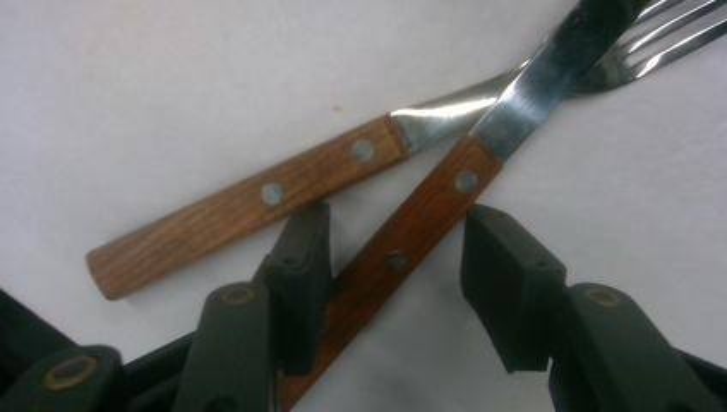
(1) Does the wooden handle at (148, 253) measure less than 2.5 cm from side to side?
1) No
2) Yes
Solution: 2
(2) Give an estimate of the overall length of the wooden handle at (148, 253).
1) 3 cm
2) 9 cm
3) 16 cm
4) 5 cm
Solution: 2
(3) what depth is the knife at (599, 19) at
1) 9 cm
2) 14 cm
Solution: 1
